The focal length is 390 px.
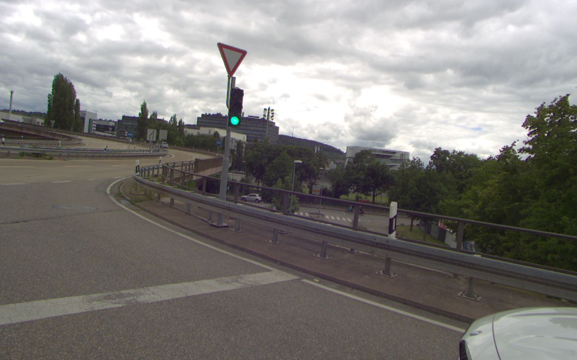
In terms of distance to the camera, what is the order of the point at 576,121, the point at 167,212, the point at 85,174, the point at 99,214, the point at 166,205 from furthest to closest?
1. the point at 85,174
2. the point at 576,121
3. the point at 166,205
4. the point at 167,212
5. the point at 99,214

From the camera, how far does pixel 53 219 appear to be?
8436 mm

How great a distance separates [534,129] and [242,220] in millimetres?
21170

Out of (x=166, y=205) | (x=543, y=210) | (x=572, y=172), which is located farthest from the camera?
(x=543, y=210)

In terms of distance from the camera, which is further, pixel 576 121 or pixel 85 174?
pixel 85 174

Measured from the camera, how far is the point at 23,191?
1259 centimetres

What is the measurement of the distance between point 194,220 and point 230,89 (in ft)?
11.0

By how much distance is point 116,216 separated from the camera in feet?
32.4

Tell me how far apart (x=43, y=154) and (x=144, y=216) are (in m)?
25.7

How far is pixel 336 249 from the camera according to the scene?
827 centimetres

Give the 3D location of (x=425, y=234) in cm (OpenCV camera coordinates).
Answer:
(1885, 717, 5352)

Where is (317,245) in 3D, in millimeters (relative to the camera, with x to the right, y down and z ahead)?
(622, 1362, 8404)

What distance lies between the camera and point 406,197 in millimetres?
53800

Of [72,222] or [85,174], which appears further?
[85,174]

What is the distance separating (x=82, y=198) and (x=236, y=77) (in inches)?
269

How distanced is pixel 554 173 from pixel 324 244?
39.7ft

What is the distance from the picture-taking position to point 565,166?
14536 mm

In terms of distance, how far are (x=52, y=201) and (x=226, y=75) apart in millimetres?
6255

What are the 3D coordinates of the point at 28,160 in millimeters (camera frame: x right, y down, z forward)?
(-18138, -1292, 27752)

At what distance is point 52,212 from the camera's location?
9.40 m

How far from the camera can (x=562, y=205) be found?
59.2ft

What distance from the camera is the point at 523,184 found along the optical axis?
824 inches
